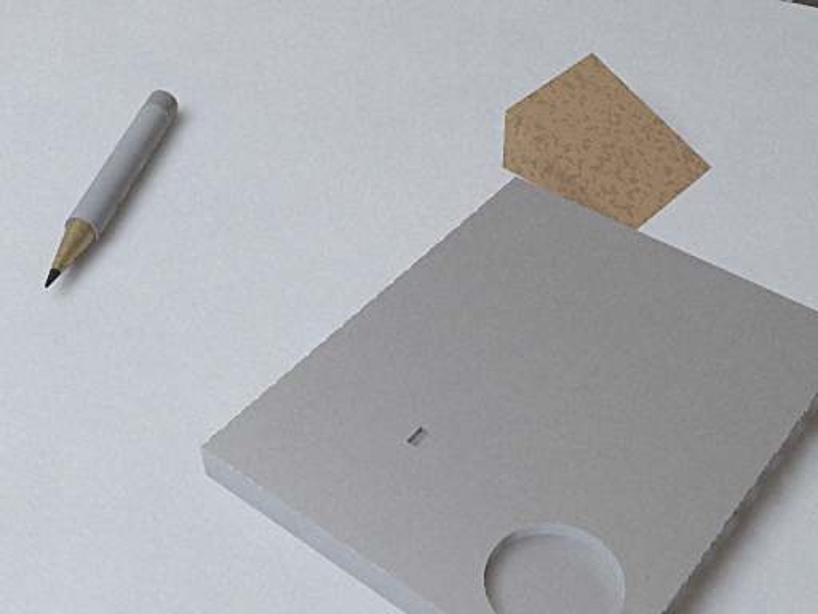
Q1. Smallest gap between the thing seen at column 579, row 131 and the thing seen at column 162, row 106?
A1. ~7.0 in.

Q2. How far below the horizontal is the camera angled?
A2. ~44 degrees.

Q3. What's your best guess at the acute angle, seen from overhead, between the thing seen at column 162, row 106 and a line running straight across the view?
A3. ~78 degrees.

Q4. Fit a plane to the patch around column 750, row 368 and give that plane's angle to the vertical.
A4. ~90 degrees.

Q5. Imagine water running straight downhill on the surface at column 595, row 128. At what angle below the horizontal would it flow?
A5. ~24 degrees.

